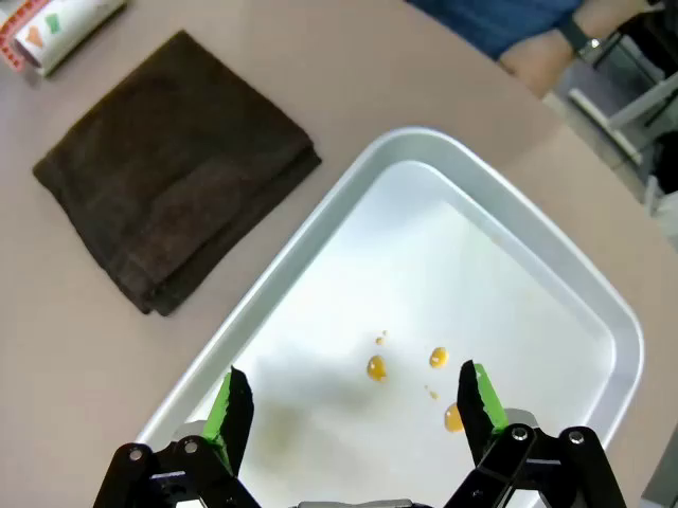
Depth to the silver tray at (530,254), please. In centimeters, please. Roughly is fine.
=> around 28 centimeters
Which object has the greater depth, the point at (642,214) or the point at (105,152)?
=> the point at (642,214)
The point at (369,155) or the point at (504,44): which one is nearer the camera?
=> the point at (369,155)
Can you tell how far the point at (421,194) is from the camera? In centimeters, please. Roughly is fine.
=> around 27 centimeters
In terms of distance from the camera, does the point at (52,55) exceed the point at (588,105)? (Y/N)
=> N
